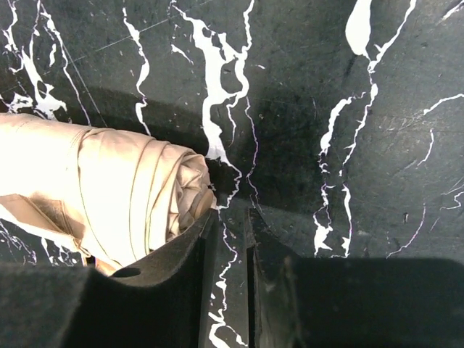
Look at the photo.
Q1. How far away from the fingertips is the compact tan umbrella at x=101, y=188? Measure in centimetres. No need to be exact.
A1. approx. 6 centimetres

